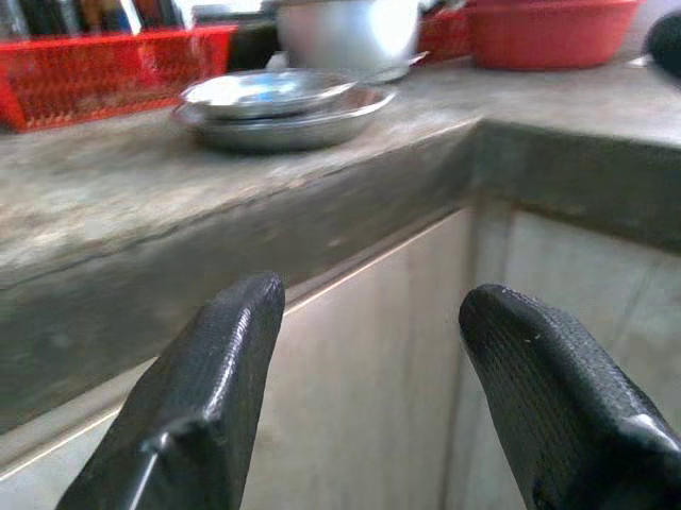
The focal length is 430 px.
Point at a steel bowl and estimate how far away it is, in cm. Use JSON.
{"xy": [346, 117], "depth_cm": 33.0}
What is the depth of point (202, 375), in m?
0.062
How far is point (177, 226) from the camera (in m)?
0.237
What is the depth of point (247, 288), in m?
0.088
